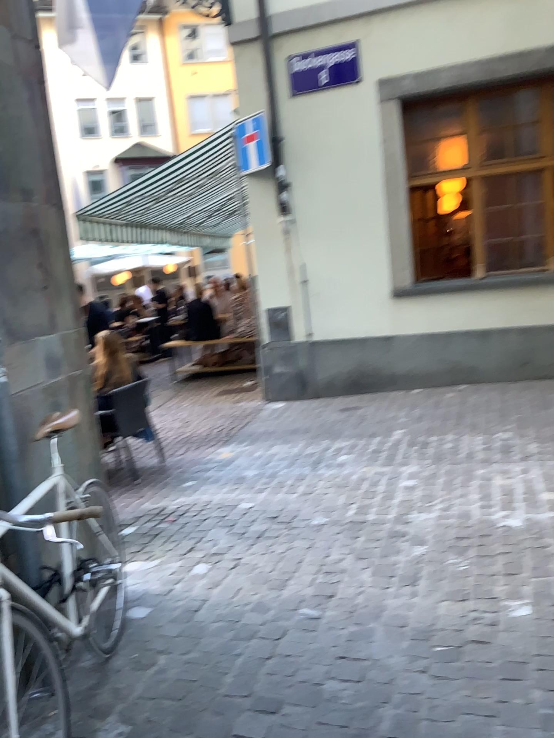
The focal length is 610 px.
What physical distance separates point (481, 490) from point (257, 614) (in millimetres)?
1708

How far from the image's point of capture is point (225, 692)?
204 centimetres

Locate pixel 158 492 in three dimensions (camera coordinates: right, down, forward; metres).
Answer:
(-0.87, 0.98, 4.56)

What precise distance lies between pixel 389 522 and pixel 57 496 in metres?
1.91

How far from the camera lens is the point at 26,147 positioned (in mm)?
2395

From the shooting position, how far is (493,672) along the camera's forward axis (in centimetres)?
202

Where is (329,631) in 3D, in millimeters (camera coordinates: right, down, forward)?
(206, 1050, 2381)

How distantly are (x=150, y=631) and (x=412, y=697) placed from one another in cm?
110

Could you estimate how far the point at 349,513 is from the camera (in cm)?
358

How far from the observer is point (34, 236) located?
243cm

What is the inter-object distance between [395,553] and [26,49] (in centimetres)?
273

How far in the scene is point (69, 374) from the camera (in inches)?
104

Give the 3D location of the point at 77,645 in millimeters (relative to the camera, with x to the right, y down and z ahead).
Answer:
(-773, 1114, 2398)

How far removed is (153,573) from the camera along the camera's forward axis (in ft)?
10.0

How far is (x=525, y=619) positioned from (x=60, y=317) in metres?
2.19

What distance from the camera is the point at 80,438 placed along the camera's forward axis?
268 cm

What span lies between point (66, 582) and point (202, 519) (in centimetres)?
170

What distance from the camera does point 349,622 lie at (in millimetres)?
2424
